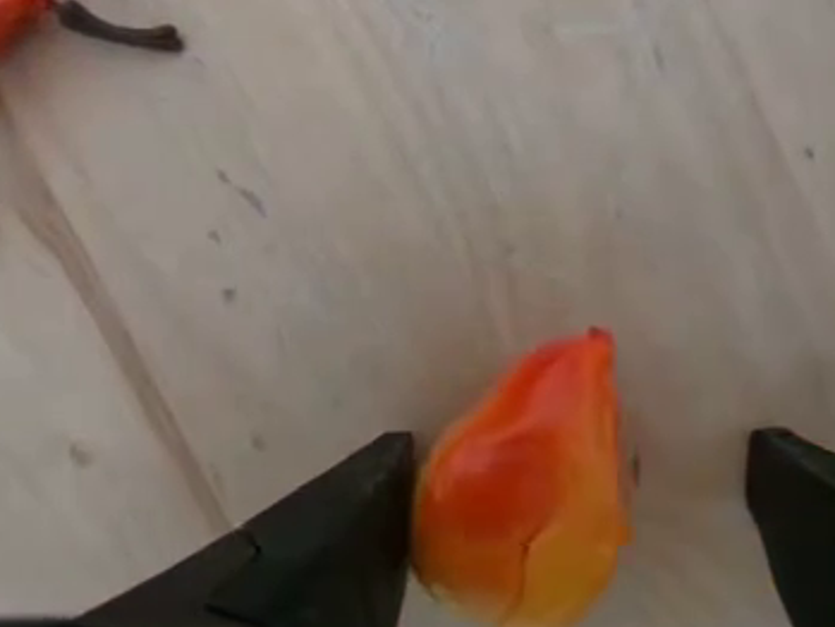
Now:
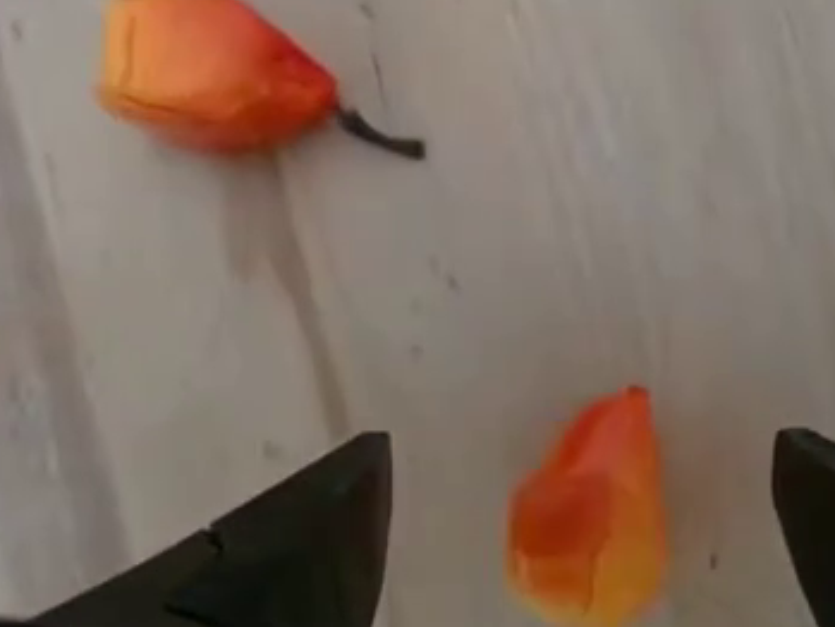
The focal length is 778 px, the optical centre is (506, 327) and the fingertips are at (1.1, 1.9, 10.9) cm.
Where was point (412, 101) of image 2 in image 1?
out of view
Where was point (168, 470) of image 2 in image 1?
out of view
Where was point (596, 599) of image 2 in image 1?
[527, 597]
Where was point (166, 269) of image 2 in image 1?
out of view
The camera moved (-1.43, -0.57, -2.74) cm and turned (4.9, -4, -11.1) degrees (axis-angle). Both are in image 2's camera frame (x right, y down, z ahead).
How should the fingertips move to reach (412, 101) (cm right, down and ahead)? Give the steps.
Match in image 1: out of view, so can't triangulate
Depth by eye ≈ 13.9 cm
Right of the camera = (x - centre x) × depth / focal length = (412 - 506) × 13.9 / 778 = -1.7 cm
Down from the camera = (y - centre y) × depth / focal length = (101 - 327) × 13.9 / 778 = -4.0 cm
From the fingertips = (right, down, depth) - fingertips = (-1.7, -4.0, 13.9) - (1.1, 1.9, 10.9) = (-2.8, -5.9, 3.0) cm
Would the fingertips close on that exact spot? no
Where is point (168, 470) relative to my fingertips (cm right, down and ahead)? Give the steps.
Match in image 1: out of view, so can't triangulate
Depth by eye ≈ 14.4 cm
Right of the camera = (x - centre x) × depth / focal length = (168 - 506) × 14.4 / 778 = -6.3 cm
Down from the camera = (y - centre y) × depth / focal length = (470 - 327) × 14.4 / 778 = 2.6 cm
From the fingertips = (right, down, depth) - fingertips = (-6.3, 2.6, 14.4) - (1.1, 1.9, 10.9) = (-7.4, 0.7, 3.5) cm
Would the fingertips close on that exact spot? no
